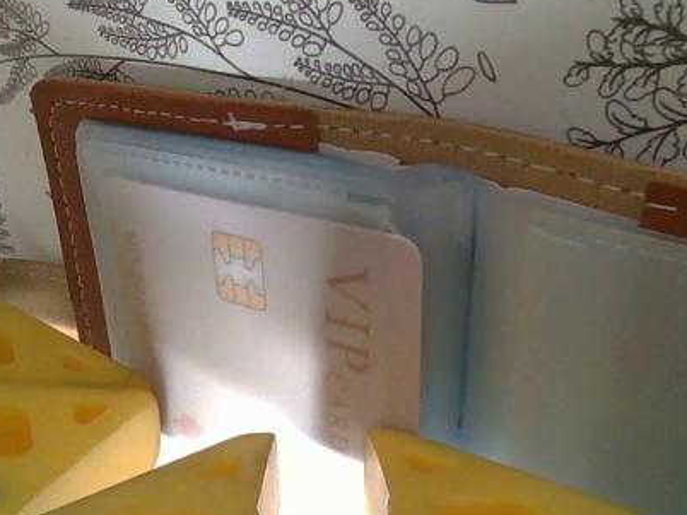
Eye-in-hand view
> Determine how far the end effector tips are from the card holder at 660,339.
~4.7 centimetres
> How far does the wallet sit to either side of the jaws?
right: 3.4 centimetres
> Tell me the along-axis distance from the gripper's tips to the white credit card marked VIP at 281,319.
~0.8 centimetres
